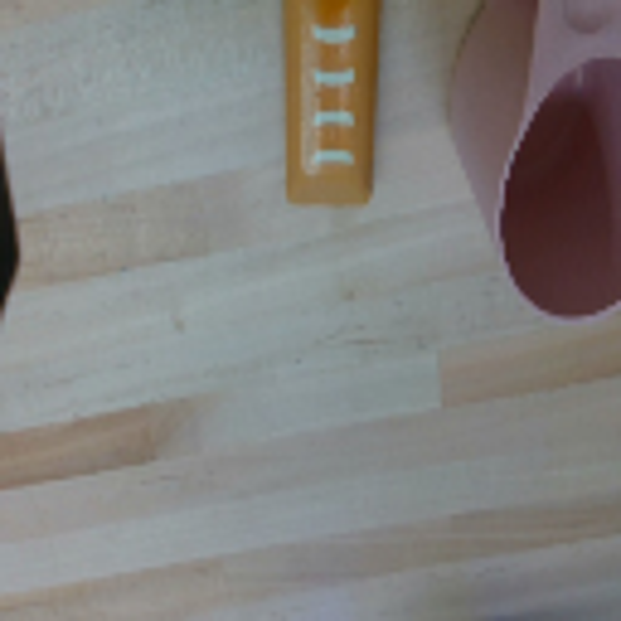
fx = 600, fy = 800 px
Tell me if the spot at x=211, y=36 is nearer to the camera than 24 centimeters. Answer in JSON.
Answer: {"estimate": false}
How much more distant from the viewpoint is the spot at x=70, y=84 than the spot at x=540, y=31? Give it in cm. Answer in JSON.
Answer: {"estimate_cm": 9.0}
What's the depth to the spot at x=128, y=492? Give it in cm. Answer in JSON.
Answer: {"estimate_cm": 43.1}
